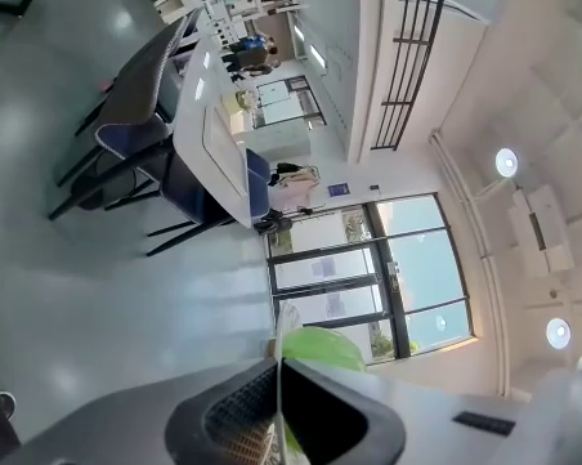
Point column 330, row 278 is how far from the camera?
Roughly 412.4 cm
